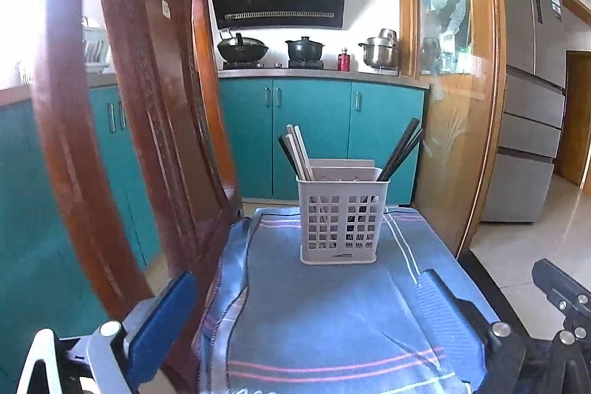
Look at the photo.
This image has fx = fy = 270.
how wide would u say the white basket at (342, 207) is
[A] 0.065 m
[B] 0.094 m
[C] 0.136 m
[C] 0.136 m
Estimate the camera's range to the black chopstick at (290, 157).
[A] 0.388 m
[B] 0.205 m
[A] 0.388 m
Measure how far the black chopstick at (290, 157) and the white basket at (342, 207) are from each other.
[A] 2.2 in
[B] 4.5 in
[B] 4.5 in
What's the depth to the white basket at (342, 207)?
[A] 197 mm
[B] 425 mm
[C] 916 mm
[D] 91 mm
[B] 425 mm
